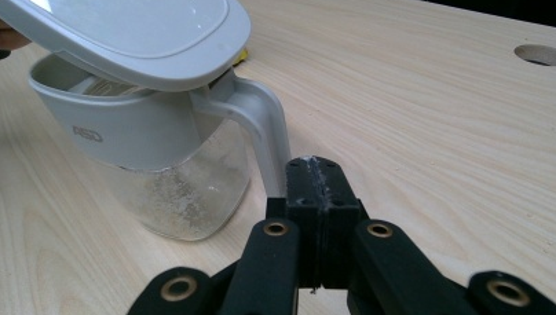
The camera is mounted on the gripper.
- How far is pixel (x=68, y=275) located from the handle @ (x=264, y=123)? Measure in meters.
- 0.148 meters
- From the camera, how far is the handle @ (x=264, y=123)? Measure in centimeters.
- 13.1 centimeters
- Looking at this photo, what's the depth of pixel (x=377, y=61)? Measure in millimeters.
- 322 millimeters
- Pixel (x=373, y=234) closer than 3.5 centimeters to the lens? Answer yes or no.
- no
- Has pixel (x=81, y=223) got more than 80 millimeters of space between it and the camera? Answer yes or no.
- yes
